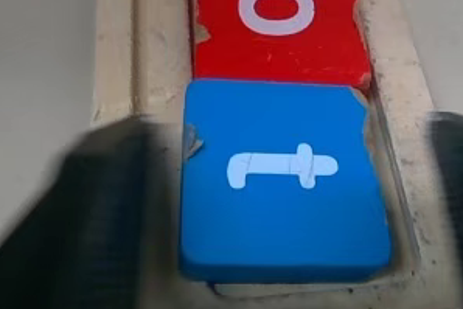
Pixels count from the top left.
Input: dist the blue block @ (292, 215) to the red block @ (275, 17)? Reply in plain English.
Output: The distance separating the blue block @ (292, 215) and the red block @ (275, 17) is roughly 1.5 inches.
Input: What's the blue block @ (292, 215)'s width? Reply in plain English.
Output: The real width of the blue block @ (292, 215) is roughly 1.1 inches.
Input: Pick the farther one: the red block @ (275, 17) or the blue block @ (292, 215). Reply in plain English.
Output: Comparing how far the red block @ (275, 17) and the blue block @ (292, 215) are from the camera, the farther is the red block.
